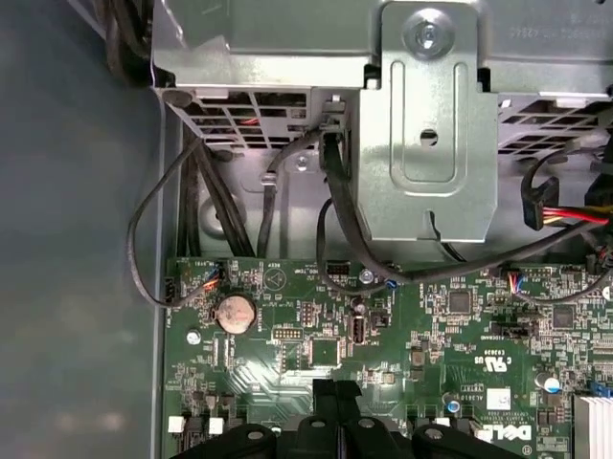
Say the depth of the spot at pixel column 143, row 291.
The camera is 17.3 cm from the spot at pixel column 143, row 291.
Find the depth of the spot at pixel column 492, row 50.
Its depth is about 13.1 cm.
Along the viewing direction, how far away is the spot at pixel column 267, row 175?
Its depth is about 22.2 cm.
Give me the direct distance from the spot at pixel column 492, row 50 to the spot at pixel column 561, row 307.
Close to 15.2 cm.
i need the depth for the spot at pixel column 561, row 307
Somewhere near 20.9 cm.
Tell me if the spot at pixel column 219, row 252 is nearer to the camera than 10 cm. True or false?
false
